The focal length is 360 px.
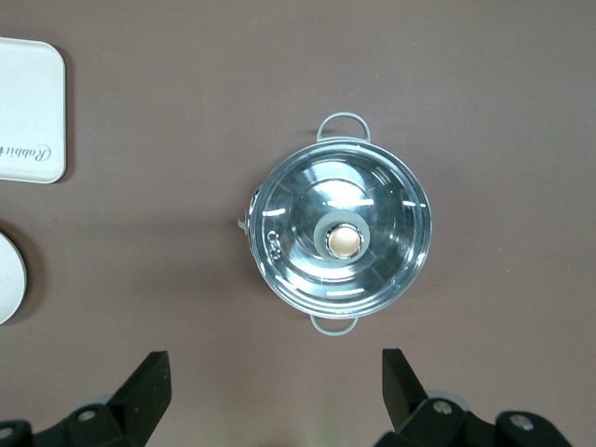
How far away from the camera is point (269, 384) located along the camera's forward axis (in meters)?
0.659

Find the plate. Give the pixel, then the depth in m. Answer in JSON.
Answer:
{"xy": [8, 279], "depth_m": 0.621}

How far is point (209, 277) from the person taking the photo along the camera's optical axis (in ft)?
2.058

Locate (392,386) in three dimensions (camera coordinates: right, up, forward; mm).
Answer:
(34, -60, 133)

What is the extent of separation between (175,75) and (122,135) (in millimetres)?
131

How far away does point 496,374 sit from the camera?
652mm

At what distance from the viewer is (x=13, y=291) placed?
0.622 meters

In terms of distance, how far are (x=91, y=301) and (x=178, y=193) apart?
25.4 centimetres

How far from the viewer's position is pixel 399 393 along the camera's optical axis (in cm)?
12.2

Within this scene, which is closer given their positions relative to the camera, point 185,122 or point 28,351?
point 185,122

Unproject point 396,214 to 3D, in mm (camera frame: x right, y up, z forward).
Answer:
(144, 15, 540)

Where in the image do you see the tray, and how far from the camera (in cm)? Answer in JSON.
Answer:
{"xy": [28, 112], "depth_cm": 58.0}

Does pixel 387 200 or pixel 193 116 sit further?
pixel 193 116

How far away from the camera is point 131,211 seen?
0.610 m

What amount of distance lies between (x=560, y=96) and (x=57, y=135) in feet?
2.688

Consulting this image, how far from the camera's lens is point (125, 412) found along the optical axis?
0.113 meters

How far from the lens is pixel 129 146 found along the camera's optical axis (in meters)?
0.592

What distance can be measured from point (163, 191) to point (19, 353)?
0.409 metres

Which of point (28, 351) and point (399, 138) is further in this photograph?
point (28, 351)
